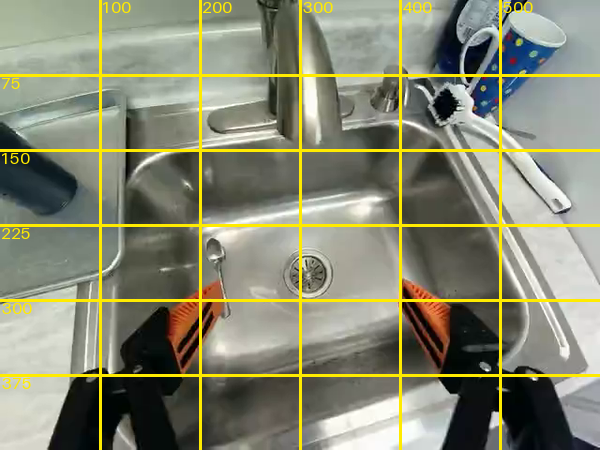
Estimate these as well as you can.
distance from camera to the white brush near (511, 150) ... 15.4 inches
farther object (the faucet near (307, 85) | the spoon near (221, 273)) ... the spoon
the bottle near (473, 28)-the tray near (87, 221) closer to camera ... the tray
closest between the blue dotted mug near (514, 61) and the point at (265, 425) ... the point at (265, 425)
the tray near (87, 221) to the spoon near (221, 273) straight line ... 10.1 inches
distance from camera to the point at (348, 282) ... 21.1 inches
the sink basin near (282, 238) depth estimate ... 21.8 inches
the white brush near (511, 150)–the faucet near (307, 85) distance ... 16.9 inches
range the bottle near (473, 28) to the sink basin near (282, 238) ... 20.9 inches
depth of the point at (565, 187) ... 14.2 inches
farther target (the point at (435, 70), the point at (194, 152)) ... the point at (435, 70)
